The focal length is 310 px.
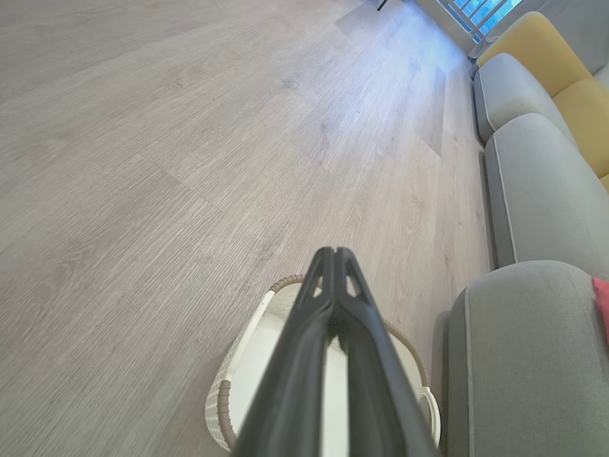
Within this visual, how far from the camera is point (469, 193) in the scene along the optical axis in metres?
1.29

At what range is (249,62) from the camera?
907 millimetres

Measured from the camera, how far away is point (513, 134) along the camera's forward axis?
4.626 feet

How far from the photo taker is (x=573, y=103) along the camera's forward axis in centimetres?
203.6

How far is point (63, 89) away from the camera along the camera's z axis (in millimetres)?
580

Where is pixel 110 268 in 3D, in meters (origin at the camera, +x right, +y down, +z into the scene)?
(-0.279, 0.058, 0.479)

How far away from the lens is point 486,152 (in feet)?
5.14

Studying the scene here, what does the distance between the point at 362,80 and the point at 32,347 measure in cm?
129.6

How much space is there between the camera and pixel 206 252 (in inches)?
22.16

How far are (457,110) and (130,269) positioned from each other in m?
1.97

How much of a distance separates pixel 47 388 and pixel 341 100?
104.6 cm

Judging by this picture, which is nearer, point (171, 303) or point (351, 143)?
point (171, 303)

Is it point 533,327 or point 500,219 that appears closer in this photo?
point 533,327

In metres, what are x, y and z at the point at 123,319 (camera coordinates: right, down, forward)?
(-0.248, 0.125, 0.456)

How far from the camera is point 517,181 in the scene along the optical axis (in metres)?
1.17

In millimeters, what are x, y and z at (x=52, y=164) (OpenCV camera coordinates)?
(-389, -99, 513)

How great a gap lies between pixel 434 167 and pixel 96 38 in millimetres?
1135

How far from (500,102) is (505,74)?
1.314 feet

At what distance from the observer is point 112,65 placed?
0.66m

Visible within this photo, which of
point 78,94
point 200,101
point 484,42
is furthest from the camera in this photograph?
point 484,42

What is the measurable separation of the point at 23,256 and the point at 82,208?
10.0cm

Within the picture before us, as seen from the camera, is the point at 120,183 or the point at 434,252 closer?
the point at 120,183

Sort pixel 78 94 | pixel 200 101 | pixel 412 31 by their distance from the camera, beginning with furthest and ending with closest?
pixel 412 31 → pixel 200 101 → pixel 78 94
